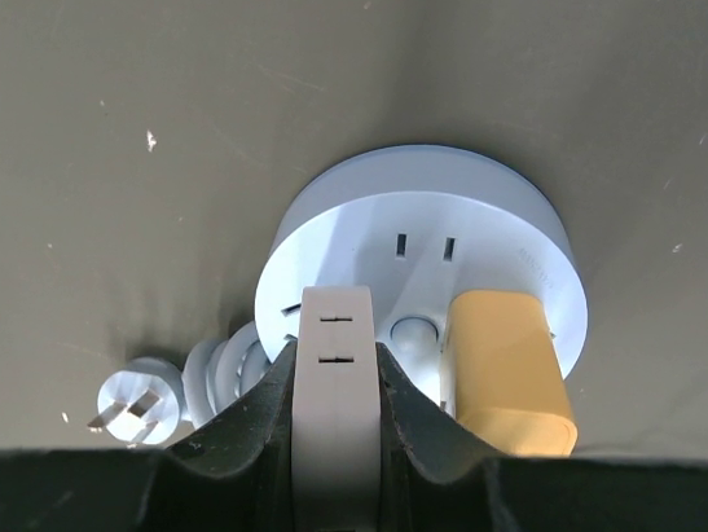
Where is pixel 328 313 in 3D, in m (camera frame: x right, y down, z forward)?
(-0.006, 0.011, 0.119)

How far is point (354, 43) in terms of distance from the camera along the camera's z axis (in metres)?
0.134

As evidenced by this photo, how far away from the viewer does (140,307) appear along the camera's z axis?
0.207 meters

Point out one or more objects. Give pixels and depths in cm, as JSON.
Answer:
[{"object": "plug", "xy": [509, 369], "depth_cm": 11.9}, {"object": "light-blue round disc", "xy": [484, 196], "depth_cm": 12.9}, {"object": "white slotted block", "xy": [337, 409], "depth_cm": 9.6}]

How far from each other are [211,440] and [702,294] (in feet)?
0.546

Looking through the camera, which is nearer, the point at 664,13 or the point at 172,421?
the point at 664,13

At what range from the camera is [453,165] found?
13.8cm

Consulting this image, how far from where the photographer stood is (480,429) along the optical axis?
0.113 metres

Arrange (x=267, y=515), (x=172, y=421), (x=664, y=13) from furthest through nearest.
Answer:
1. (x=172, y=421)
2. (x=664, y=13)
3. (x=267, y=515)

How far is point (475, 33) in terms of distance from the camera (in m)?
0.129

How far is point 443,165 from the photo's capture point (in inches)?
5.41

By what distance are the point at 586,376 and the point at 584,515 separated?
186 mm

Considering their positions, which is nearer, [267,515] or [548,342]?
[267,515]

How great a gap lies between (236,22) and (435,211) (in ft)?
0.238

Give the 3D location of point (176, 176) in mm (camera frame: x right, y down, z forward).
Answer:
(-58, -29, 166)

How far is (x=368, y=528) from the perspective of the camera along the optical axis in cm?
9.6

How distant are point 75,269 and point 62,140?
57 mm

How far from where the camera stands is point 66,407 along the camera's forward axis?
26.3cm
